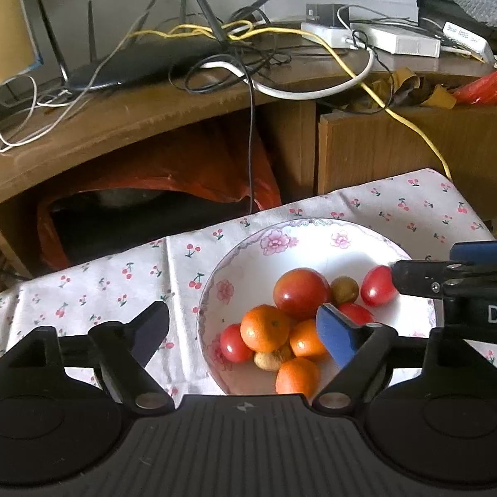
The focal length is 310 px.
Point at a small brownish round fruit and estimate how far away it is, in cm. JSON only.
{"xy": [344, 290], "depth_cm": 22.5}
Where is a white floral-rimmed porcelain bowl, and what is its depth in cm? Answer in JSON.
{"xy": [329, 233], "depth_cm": 26.6}
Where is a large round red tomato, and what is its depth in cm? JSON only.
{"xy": [302, 292], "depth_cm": 21.5}
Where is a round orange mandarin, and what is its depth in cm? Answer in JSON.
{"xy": [264, 328], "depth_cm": 19.3}
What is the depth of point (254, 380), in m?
0.204
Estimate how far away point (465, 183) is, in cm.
36.6
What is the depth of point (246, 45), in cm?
34.6
